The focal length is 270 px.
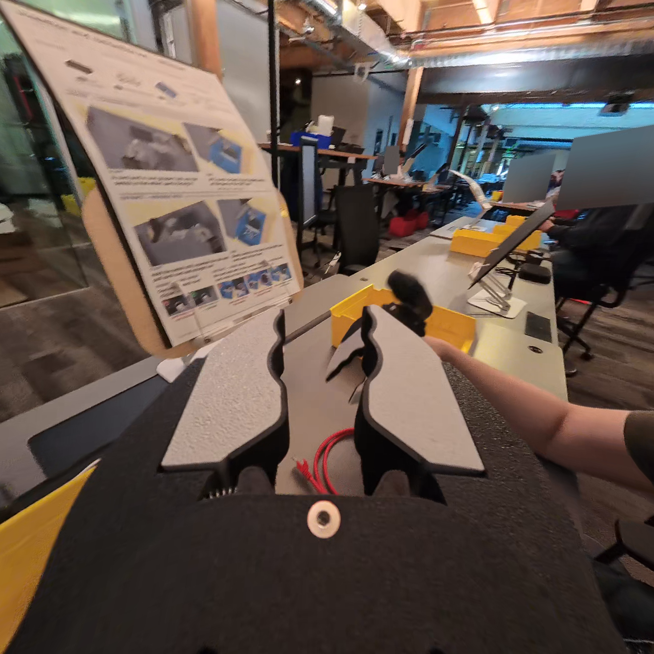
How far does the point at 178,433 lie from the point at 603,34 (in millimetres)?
6735

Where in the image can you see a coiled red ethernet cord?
(323, 455)

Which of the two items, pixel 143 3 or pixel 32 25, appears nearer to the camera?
pixel 32 25

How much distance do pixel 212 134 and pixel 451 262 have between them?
1341mm

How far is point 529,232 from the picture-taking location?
0.752 m

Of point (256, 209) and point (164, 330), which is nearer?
point (164, 330)

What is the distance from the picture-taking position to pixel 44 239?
268.5 cm

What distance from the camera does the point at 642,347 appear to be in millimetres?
2236

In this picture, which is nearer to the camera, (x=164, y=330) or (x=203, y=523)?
(x=203, y=523)

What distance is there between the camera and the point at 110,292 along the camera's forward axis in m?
2.282

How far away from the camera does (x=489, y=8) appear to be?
393.8 cm

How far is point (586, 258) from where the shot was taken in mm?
1747

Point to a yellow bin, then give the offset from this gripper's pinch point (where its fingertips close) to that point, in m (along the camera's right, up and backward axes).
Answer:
(449,324), offset (0.306, -0.001, -0.537)

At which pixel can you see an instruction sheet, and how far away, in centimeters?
(170, 198), 38.3 centimeters

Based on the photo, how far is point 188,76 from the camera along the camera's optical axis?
0.460 metres

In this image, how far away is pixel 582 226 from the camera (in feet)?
5.555

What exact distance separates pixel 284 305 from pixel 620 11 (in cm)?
660.0

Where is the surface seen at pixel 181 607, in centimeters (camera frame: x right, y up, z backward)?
(-2.1, -4.0, -4.0)

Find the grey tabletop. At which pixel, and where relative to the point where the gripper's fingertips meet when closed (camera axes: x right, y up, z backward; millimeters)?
(505, 356), offset (467, -84, -570)

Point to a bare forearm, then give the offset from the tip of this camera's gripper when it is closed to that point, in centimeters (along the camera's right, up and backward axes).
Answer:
(524,414), offset (32.5, -15.2, -30.7)

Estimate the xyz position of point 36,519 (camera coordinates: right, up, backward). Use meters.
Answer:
(-0.258, -0.171, -0.244)

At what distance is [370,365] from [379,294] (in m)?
0.677
